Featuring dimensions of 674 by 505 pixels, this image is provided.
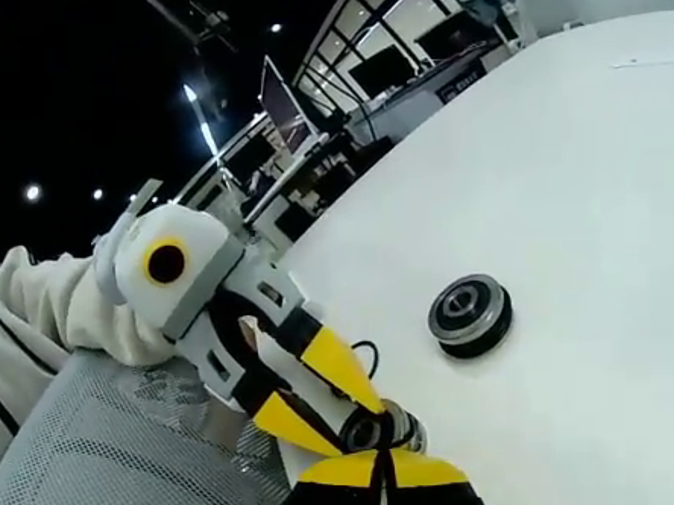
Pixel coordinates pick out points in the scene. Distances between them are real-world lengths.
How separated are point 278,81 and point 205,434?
710mm

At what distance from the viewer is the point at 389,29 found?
3.589 metres

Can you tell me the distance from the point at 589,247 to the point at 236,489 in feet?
0.885

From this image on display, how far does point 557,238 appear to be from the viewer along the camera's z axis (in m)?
0.152

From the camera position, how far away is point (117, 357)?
0.247 m

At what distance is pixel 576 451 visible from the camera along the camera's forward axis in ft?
0.232

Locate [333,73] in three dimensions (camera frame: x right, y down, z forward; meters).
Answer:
(-0.148, -3.156, 5.022)

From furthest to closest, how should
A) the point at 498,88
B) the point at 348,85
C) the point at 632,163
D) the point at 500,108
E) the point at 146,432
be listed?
the point at 348,85 > the point at 498,88 > the point at 500,108 > the point at 146,432 > the point at 632,163

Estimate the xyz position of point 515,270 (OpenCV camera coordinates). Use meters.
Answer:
(0.100, 0.008, 0.162)

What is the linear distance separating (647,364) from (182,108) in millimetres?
4947

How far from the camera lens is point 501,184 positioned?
0.796 feet

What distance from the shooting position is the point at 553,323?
118 mm

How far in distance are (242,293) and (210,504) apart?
0.145 m

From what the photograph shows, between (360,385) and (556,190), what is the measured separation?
0.183m

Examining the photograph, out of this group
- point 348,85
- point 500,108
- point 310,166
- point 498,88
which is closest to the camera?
point 500,108

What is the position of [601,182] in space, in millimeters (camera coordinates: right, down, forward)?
(167, -54, 153)

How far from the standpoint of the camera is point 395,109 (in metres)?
2.265

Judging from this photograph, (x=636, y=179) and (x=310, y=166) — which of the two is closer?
(x=636, y=179)

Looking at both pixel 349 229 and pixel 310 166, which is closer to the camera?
pixel 349 229

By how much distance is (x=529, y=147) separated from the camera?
0.255 m

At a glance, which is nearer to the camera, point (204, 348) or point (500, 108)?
point (204, 348)

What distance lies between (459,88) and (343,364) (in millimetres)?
2303

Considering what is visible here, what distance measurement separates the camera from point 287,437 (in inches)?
5.18
